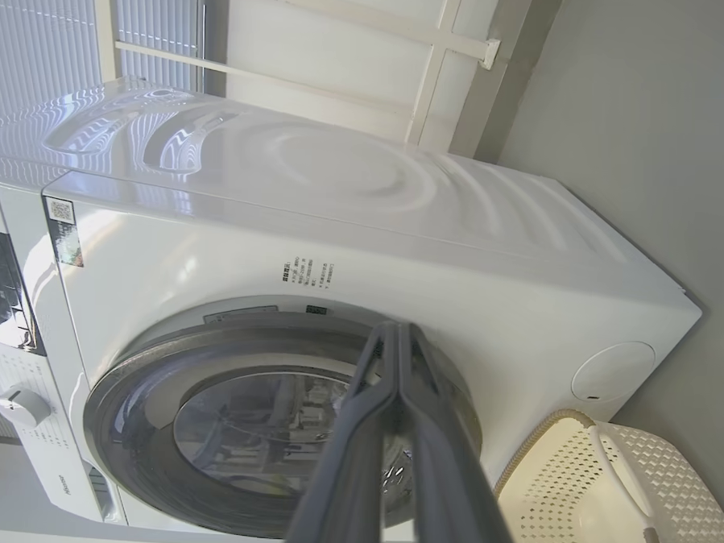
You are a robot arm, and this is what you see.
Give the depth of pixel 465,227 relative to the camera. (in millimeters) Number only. 434
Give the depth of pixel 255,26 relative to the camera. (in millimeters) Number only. 950
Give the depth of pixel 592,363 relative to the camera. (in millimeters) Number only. 432
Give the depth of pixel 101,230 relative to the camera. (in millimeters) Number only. 345
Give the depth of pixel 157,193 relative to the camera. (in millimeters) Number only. 363
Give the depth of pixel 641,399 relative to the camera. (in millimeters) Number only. 474
